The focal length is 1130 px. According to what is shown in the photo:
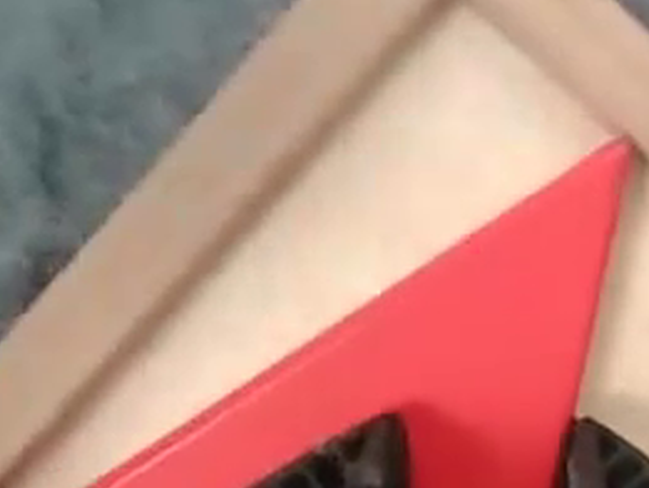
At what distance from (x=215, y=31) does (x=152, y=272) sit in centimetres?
3.0

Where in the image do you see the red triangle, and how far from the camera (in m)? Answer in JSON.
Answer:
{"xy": [414, 424], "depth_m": 0.125}

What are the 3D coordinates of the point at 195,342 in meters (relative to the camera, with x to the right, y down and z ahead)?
(-0.015, 0.011, 0.134)

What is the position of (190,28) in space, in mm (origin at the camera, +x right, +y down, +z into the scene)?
(-16, -25, 135)

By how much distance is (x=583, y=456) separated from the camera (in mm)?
114

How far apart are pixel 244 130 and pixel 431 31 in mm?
24

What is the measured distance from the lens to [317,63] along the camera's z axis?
0.407 ft

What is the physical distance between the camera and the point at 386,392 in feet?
0.410

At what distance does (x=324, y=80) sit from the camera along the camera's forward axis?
12.4 cm

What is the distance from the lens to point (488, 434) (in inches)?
4.90

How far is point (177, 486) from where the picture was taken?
13.0 cm

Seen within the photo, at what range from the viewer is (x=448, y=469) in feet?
0.411

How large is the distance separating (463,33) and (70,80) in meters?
0.047

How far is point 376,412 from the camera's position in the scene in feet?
0.412
